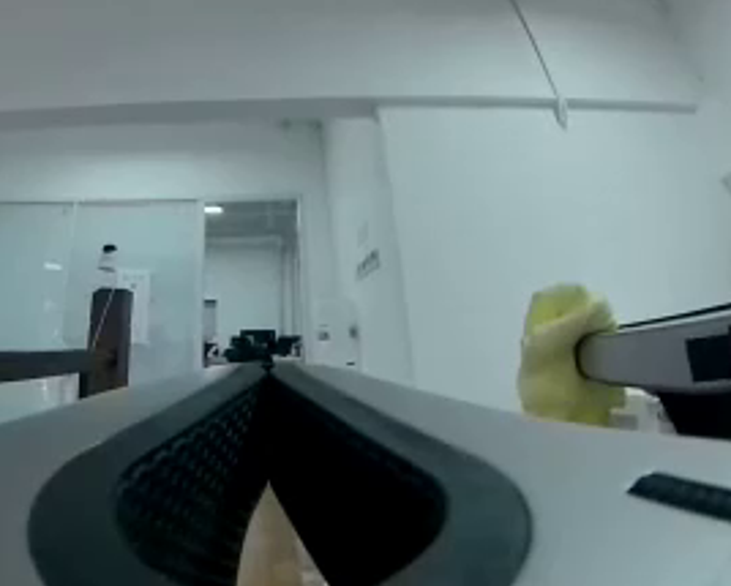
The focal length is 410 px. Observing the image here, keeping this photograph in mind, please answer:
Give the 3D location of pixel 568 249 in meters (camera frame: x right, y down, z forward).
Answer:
(1.053, -0.183, 2.120)

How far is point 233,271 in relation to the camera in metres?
5.299

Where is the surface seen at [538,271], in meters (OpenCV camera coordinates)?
(0.852, -0.080, 2.057)

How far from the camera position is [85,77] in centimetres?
160.7

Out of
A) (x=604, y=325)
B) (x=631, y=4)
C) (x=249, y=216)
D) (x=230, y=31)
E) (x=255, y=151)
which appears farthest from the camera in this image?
(x=249, y=216)

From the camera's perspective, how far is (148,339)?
3525mm

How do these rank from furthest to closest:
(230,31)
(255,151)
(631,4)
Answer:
(255,151)
(631,4)
(230,31)

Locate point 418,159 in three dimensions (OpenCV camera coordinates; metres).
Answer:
(0.280, -0.648, 1.993)

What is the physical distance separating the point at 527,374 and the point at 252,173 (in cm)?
393.1

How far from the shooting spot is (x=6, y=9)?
1.494 m

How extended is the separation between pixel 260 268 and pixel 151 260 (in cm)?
194.6

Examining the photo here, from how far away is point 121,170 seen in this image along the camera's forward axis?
3.459 metres

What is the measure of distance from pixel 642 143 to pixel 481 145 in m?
1.215

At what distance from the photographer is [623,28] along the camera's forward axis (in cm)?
248.0

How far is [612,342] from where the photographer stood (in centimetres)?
21.0

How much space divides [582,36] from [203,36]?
2.489m

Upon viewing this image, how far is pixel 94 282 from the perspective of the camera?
3.397 m

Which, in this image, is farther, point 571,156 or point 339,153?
point 339,153

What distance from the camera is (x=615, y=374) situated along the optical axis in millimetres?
207

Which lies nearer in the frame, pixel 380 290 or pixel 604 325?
pixel 604 325

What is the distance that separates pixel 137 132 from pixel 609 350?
4391 mm

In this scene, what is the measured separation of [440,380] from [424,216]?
73.8 centimetres

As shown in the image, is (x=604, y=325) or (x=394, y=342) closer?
(x=604, y=325)
